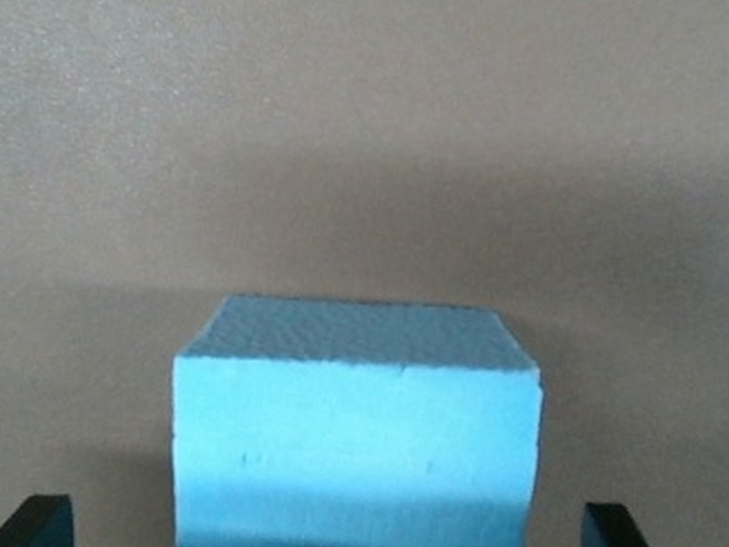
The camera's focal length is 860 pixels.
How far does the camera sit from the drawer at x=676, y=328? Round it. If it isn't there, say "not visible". not visible
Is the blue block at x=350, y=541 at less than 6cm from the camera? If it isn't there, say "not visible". no
